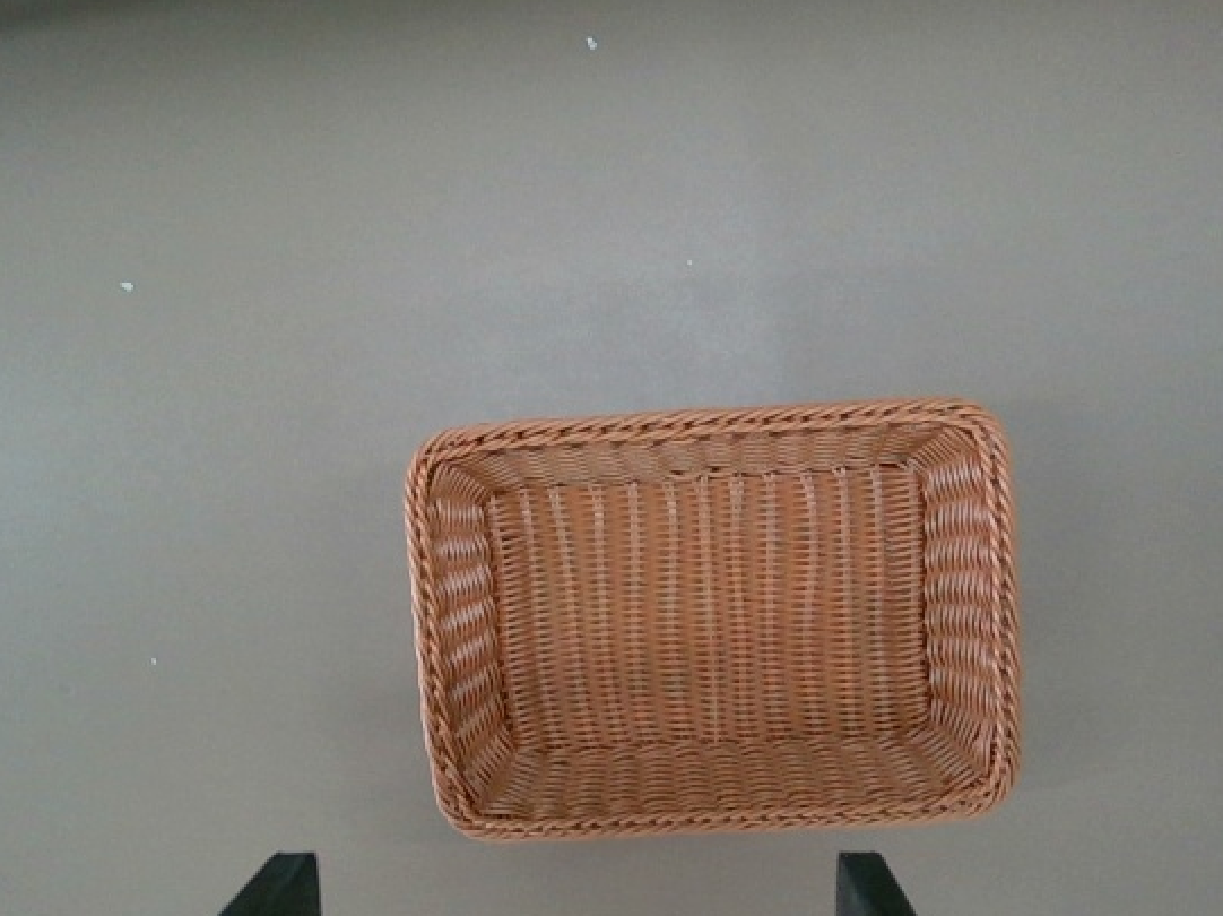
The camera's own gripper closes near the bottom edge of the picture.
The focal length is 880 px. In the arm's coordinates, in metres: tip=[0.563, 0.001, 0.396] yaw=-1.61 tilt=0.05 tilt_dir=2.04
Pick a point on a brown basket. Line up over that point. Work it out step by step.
Brown basket: at (708, 421)
Where the gripper would land: (648, 569)
Offset right in the image ≈ 0.037 m
Offset up in the image ≈ 0.091 m
Image right, in the arm's axes = (cos(yaw), sin(yaw)) = (cos(-1.61), sin(-1.61)) = (-0.039, -0.999)
Image up, in the arm's axes = (-sin(yaw), cos(yaw)) = (0.999, -0.039)
Move = offset right * image right + offset up * image up = 0.037 * (-0.039, -0.999) + 0.091 * (0.999, -0.039) = (0.089, -0.041) m
Target = tip + move = (0.563, 0.001) + (0.089, -0.041) = (0.652, -0.040) m
Length of the move = sqrt(0.089^2 + (-0.041)^2) = 0.098 m
Lined up before the move (within 0.02 m)? 0.098 >= 0.02, so no
